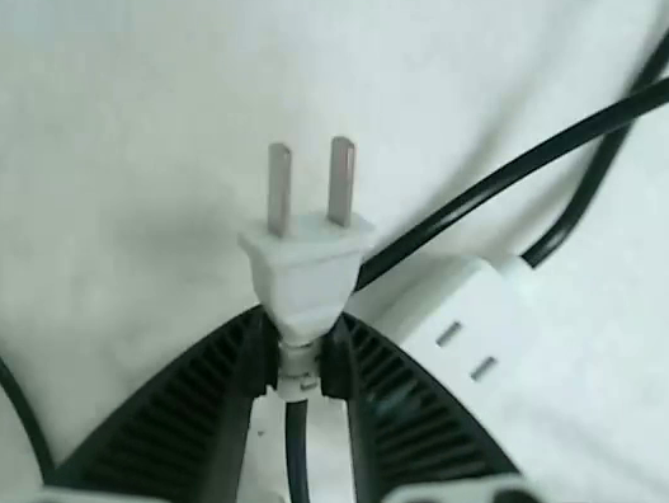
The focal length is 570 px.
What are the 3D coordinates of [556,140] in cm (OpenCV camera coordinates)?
(5.2, -2.6, 13.4)

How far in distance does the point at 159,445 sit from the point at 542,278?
4.16 inches

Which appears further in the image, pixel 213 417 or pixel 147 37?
pixel 147 37

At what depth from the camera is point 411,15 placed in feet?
0.459

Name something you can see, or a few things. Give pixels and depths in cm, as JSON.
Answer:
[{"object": "white two-prong plug", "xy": [304, 262], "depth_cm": 11.2}, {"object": "white bench", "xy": [104, 103], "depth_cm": 13.4}, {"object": "white outlet socket", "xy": [452, 324], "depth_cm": 13.3}]

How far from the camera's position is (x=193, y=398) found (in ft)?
0.328

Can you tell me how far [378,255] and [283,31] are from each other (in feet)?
0.192

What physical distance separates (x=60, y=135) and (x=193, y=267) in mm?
43

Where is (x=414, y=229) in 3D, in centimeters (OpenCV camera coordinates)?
(2.0, -0.6, 14.2)

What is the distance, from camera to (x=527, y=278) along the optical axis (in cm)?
14.8

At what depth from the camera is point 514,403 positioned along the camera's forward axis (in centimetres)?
15.4

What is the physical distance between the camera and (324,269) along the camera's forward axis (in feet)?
0.375

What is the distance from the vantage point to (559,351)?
0.154m

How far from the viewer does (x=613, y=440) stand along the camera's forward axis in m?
0.159

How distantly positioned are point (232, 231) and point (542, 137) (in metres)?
0.082

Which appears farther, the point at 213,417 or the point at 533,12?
the point at 533,12

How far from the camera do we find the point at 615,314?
0.155 metres
